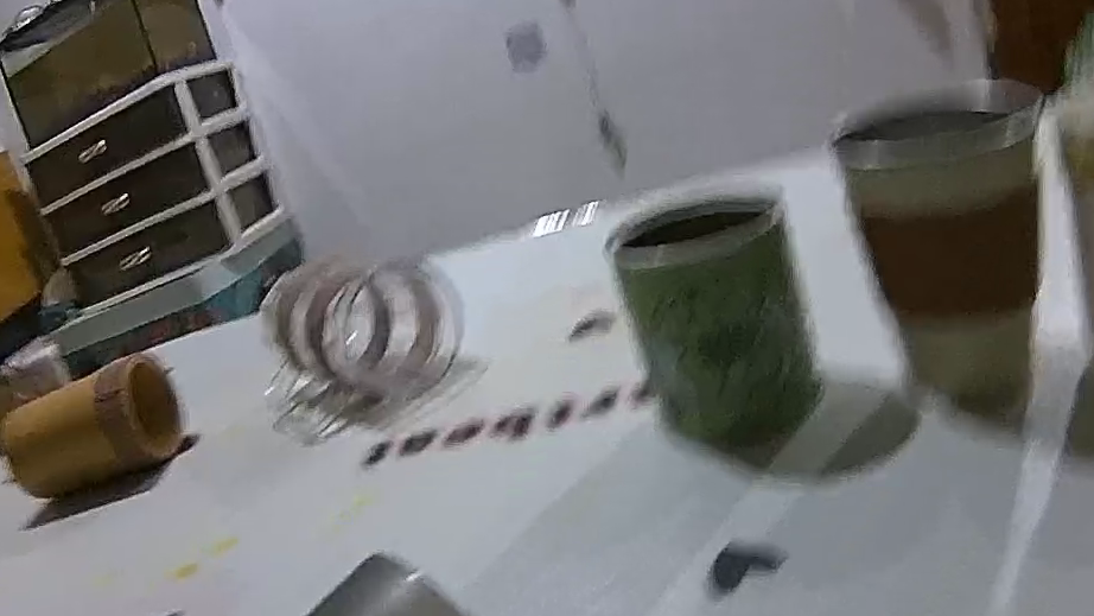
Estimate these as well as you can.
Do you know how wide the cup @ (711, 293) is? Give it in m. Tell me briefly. The estimated width of the cup @ (711, 293) is 0.07 m.
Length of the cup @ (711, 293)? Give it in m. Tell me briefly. In real life, the cup @ (711, 293) is about 0.10 m long.
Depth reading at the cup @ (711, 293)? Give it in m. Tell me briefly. The camera is separated from the cup @ (711, 293) by 0.31 m.
